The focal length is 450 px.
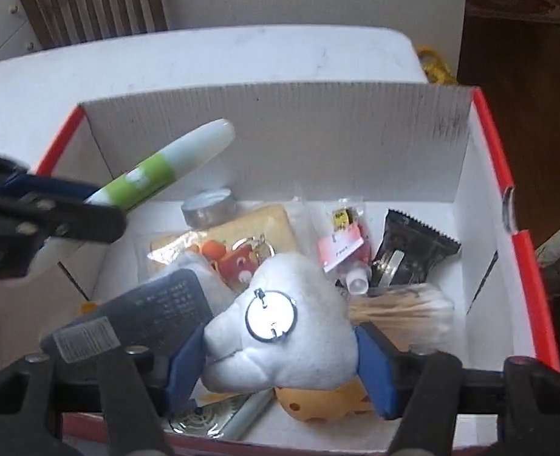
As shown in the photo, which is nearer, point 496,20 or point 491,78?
point 491,78

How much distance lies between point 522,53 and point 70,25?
6.317ft

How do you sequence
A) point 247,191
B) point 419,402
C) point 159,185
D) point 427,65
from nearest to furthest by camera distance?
1. point 419,402
2. point 159,185
3. point 247,191
4. point 427,65

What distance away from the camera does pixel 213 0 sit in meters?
1.19

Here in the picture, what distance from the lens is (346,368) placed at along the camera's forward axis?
0.13 m

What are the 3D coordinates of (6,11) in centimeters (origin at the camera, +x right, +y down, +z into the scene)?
(-78.0, -61.5, 100.8)

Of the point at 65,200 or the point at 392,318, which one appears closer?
the point at 65,200

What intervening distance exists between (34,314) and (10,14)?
1204mm

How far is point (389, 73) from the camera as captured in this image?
0.46 metres

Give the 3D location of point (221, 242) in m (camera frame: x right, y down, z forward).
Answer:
(-0.039, 0.010, 0.305)

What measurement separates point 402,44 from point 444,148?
0.862ft

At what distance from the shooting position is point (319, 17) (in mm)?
1215

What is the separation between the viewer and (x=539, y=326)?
0.526 feet

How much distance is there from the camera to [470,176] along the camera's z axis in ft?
0.92

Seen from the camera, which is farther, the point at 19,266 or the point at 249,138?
the point at 249,138

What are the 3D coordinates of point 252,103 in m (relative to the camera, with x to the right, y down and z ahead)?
(-0.018, -0.082, 0.291)

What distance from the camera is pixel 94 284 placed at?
1.061ft

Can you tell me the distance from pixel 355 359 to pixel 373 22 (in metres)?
1.28

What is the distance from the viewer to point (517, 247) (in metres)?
0.19

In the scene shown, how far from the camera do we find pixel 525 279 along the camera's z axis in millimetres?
176

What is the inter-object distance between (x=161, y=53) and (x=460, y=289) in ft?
1.53

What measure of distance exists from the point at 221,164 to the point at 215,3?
106.2 cm

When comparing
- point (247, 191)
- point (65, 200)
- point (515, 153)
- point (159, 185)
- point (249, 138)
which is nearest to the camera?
point (65, 200)
